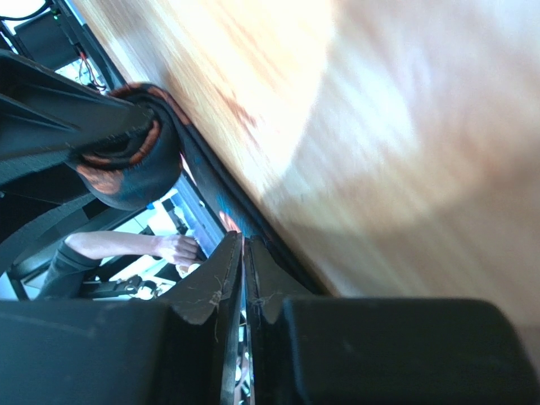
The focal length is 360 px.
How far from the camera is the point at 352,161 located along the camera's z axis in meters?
0.070

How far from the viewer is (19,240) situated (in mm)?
187

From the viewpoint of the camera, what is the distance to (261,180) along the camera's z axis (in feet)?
0.427

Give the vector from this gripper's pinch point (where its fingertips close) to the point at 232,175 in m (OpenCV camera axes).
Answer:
(-0.004, -0.029, 0.016)

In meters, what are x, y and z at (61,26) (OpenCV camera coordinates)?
(-0.253, -0.214, 0.415)

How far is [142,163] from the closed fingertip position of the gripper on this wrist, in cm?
6.6

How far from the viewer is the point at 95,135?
0.542 feet

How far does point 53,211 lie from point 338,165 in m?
0.179

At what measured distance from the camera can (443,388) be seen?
0.031 m

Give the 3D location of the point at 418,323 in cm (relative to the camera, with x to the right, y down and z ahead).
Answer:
(1.4, 1.1, 3.5)

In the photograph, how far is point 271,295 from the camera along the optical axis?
0.276 ft

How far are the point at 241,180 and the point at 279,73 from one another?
83 millimetres

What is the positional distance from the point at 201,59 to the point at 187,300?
72 mm

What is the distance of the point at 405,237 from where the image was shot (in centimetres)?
6.9

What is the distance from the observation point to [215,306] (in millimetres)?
77

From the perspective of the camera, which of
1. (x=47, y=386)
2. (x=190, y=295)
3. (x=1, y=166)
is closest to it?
(x=47, y=386)

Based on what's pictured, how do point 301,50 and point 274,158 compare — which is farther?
point 274,158

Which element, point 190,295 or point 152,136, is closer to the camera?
point 190,295

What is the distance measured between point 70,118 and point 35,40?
0.338 metres

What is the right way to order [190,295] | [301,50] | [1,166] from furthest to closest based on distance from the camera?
[1,166]
[190,295]
[301,50]

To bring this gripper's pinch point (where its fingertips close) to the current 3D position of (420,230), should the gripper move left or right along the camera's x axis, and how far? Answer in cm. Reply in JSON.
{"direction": "right", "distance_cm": 3.9}

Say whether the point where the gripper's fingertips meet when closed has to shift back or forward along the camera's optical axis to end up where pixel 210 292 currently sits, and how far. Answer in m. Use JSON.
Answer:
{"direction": "back", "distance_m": 0.063}

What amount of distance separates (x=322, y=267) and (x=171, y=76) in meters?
0.106

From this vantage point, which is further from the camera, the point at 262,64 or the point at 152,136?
the point at 152,136

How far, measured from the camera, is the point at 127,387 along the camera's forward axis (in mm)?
30

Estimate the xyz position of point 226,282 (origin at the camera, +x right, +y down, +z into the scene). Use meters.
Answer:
(-0.011, 0.021, 0.093)

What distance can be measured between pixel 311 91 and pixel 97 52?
408 mm
